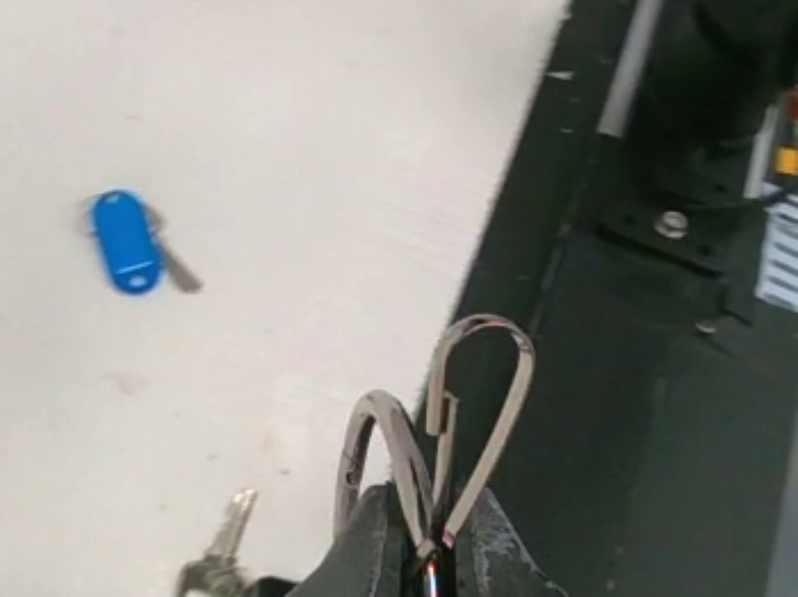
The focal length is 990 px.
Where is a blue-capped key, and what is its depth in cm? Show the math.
Location: (119, 215)
Opposite edges: (110, 192), (144, 291)
Span in pixels = √((144 − 110)² + (291 − 192)²) = 105 px
Real span ≈ 4.7 cm
Depth = focal length × real span ÷ span in pixels = 990 × 4.7 ÷ 105 = 44.3 cm
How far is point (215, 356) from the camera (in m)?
0.413
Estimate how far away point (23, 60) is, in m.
0.451
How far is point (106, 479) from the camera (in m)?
0.383
